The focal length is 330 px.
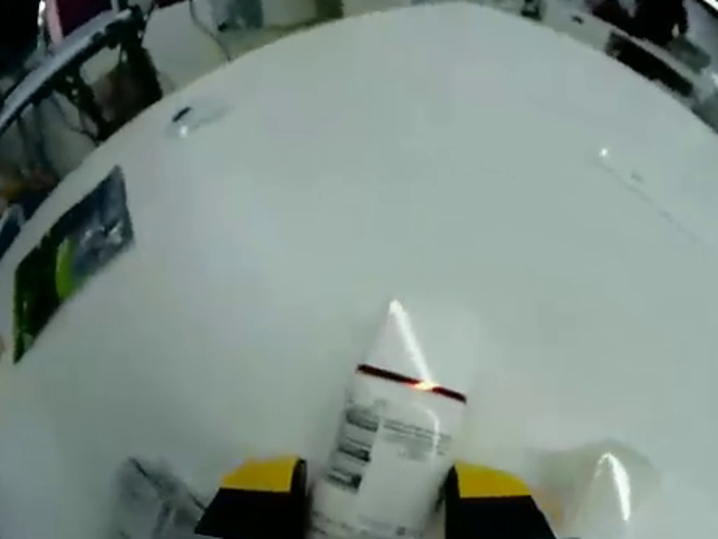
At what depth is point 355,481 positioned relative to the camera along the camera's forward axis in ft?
0.276

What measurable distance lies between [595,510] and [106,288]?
0.966 ft

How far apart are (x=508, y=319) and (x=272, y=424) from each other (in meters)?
0.117

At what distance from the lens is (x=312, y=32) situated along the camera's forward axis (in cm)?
39.8

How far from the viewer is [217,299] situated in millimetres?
157

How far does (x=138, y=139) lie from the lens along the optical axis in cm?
26.3

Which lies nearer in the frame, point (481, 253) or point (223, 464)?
point (223, 464)

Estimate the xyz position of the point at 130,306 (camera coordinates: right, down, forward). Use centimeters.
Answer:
(-13.3, 1.7, 15.7)

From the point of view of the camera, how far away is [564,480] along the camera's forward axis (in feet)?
0.329

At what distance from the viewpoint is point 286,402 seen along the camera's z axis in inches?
5.04

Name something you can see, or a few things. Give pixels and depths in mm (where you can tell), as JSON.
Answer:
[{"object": "white table", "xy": [514, 202], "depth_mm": 187}, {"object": "white tube", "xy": [386, 421], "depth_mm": 91}, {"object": "clear bottle", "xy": [595, 483]}, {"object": "green packet", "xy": [69, 253]}]

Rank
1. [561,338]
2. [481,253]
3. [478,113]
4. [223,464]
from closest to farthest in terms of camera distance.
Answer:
[223,464], [561,338], [481,253], [478,113]

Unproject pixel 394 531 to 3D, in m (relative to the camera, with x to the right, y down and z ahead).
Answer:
(0.010, 0.079, 0.077)

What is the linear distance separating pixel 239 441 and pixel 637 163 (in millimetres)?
385

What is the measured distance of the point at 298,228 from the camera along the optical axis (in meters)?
0.179

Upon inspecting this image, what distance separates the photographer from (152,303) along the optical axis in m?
0.158

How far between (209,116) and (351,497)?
0.312m

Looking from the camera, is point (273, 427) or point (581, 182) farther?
point (581, 182)
